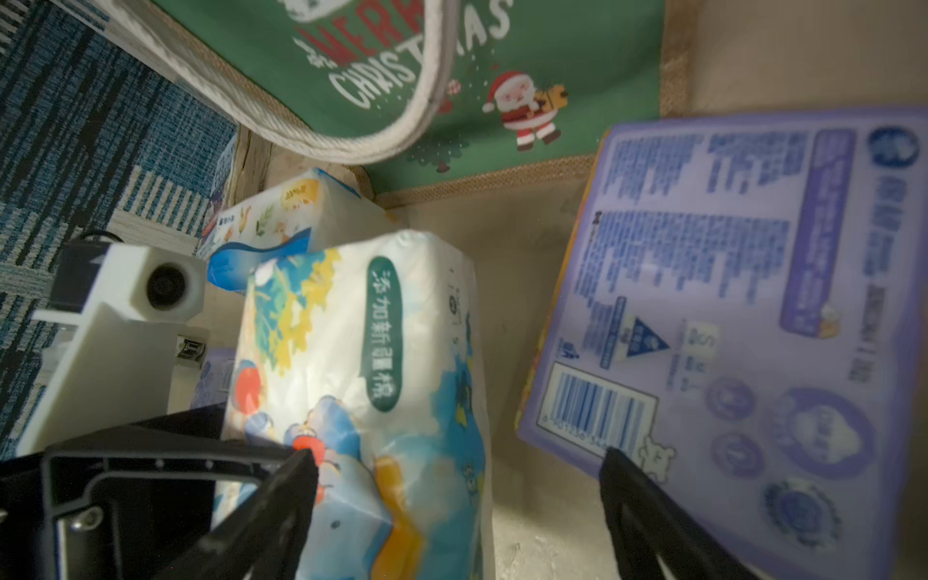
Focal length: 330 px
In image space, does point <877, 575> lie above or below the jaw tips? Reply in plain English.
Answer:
In the photo, point <877, 575> is below the jaw tips.
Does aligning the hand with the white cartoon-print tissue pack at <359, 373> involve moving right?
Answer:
no
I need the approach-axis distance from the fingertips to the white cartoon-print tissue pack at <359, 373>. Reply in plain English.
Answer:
The forward distance from the fingertips along the approach axis to the white cartoon-print tissue pack at <359, 373> is 2.4 centimetres.
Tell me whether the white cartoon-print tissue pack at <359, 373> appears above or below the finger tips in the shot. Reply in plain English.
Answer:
The white cartoon-print tissue pack at <359, 373> appears above the finger tips in the shot.
